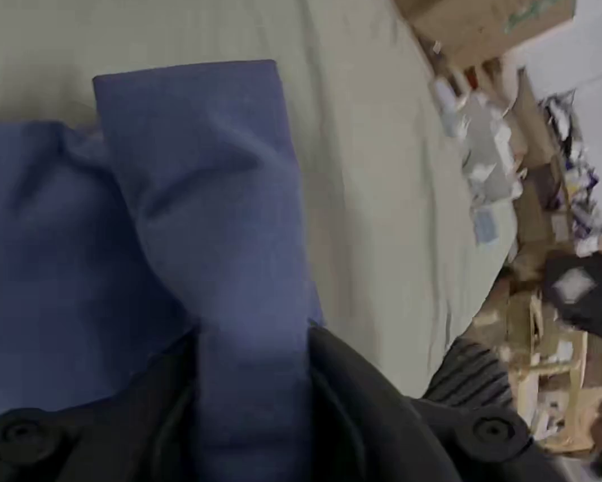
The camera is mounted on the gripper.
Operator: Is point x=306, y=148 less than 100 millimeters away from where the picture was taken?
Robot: no
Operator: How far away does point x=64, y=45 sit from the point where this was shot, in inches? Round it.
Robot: 4 inches.
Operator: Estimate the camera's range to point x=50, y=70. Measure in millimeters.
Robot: Looks like 108 millimeters.
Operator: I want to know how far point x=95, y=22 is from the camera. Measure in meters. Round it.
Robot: It's about 0.12 meters away.
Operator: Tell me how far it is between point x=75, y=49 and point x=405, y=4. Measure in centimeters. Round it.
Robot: About 60 centimeters, straight-line.
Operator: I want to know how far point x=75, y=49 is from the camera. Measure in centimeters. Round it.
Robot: About 12 centimeters from the camera.
